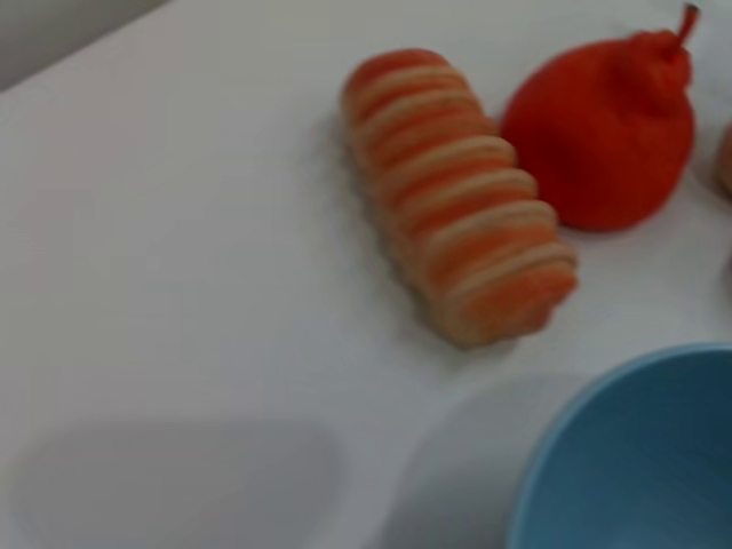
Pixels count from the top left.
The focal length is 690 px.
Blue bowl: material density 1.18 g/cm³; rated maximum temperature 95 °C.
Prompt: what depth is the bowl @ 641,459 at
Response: about 21.2 cm

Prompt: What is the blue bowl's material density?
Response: The blue bowl's material density is 1.18 g/cm³.

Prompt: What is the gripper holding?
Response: No gripper is visible, and nothing in view appears to be held.

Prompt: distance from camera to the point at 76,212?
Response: about 28.9 cm

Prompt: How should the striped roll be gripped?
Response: Grip it gently across its narrow width, near the middle.

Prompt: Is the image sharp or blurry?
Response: Blurry

